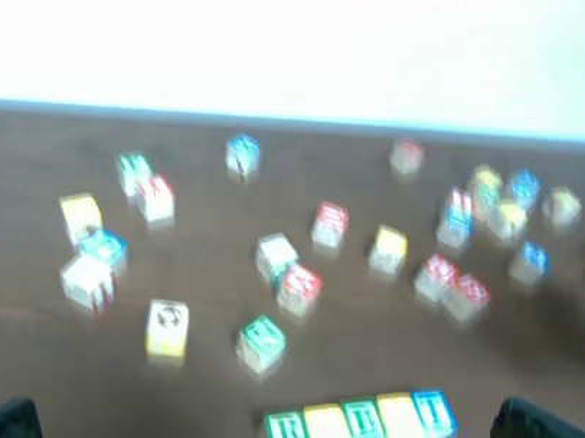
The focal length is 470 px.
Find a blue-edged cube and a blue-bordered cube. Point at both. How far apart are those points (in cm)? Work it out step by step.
Blue-edged cube: pixel (529, 265), depth ≈ 52.2 cm
Blue-bordered cube: pixel (241, 144), depth ≈ 56.6 cm
Difference across the image ≈ 35.6 cm
Depth difference = 56.6 − 52.2 = 4.4 cm
Straight-line distance = √(difference across the image² + depth difference²) = √(35.6² + 4.4²) = 35.9 cm
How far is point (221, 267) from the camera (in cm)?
46.7
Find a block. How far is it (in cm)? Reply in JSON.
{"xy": [78, 206], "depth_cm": 44.4}
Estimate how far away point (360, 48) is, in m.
0.639
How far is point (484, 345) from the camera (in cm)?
46.3
